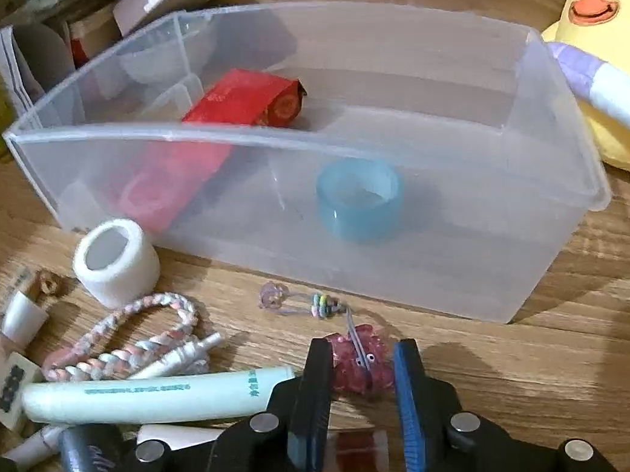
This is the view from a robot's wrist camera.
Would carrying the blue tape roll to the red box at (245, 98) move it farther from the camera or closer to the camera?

Farther.

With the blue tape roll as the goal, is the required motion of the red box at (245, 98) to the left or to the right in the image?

Right.

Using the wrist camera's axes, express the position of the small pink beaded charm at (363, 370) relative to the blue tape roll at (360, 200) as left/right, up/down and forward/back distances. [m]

Right by 0.001 meters, down by 0.055 meters, forward by 0.020 meters.

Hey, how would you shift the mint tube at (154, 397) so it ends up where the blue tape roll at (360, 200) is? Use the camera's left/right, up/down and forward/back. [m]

Right by 0.067 meters, up by 0.062 meters, forward by 0.002 meters.

